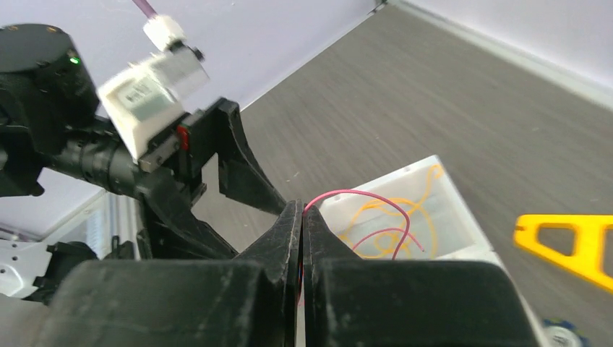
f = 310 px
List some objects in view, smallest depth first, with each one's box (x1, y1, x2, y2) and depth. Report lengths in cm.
- yellow plastic handle: [514, 215, 613, 294]; 30.2 cm
- white box: [320, 155, 551, 347]; 38.0 cm

